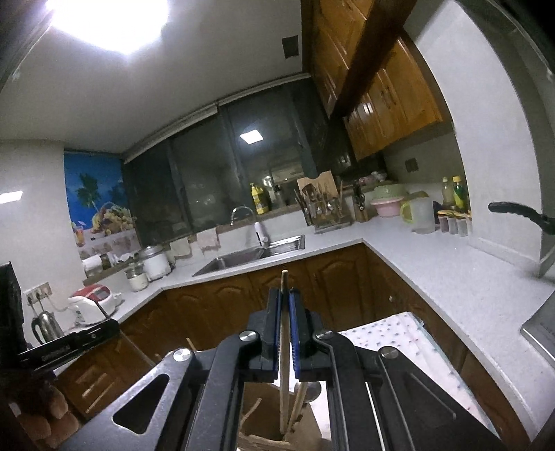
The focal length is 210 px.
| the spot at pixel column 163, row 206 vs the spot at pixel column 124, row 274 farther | the spot at pixel column 163, row 206 |
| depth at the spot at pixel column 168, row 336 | 4.2 feet |
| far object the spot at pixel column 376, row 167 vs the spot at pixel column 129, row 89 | the spot at pixel column 376, row 167 |
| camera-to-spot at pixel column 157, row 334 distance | 3.9 feet |
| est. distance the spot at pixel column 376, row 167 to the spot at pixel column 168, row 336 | 7.2 feet |
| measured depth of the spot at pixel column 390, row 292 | 2.7 feet |
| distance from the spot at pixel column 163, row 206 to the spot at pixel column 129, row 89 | 4.3 feet |
